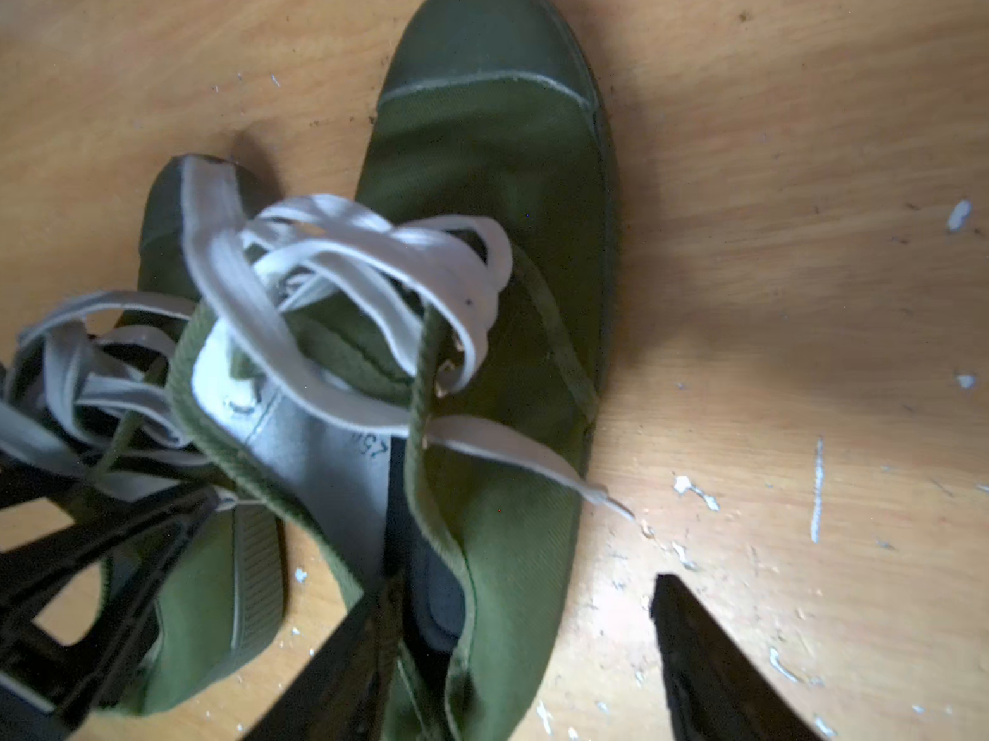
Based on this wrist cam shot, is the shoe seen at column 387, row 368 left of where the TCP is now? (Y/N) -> Y
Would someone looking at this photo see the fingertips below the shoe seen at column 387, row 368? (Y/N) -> Y
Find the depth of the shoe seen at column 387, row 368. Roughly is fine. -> Roughly 4 in
